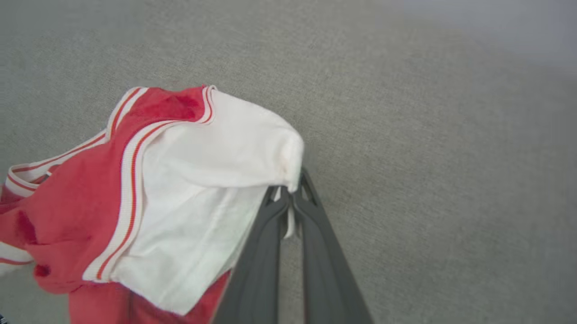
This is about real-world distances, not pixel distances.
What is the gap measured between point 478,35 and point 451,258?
0.817ft

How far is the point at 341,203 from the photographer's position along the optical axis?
181 millimetres

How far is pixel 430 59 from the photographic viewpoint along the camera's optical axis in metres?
0.224

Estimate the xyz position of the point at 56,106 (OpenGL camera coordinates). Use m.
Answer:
(-0.241, 0.056, -0.218)

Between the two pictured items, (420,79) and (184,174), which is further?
(420,79)

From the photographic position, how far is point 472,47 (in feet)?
0.761

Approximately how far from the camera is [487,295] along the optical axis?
16.1 centimetres

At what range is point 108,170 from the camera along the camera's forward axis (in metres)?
0.139

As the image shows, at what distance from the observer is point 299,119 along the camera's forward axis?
0.203 meters

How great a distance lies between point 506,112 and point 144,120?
319mm

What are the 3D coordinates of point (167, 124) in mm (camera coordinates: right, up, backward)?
(-78, 23, -141)

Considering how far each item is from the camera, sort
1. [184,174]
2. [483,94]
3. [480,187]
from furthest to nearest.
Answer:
[483,94], [480,187], [184,174]

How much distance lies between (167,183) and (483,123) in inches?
10.62

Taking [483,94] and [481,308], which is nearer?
[481,308]

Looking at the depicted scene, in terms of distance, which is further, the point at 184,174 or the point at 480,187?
the point at 480,187

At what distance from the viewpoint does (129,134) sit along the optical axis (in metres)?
0.141

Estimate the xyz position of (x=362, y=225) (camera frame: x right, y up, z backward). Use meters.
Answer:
(0.060, -0.053, -0.176)

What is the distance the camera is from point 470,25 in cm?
24.3

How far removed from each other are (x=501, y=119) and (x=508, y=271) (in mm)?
137

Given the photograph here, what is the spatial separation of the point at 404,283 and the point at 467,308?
5.3cm

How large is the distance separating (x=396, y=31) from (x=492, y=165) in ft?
0.550

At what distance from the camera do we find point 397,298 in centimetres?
16.3

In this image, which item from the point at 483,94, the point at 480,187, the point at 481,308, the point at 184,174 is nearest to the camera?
the point at 184,174
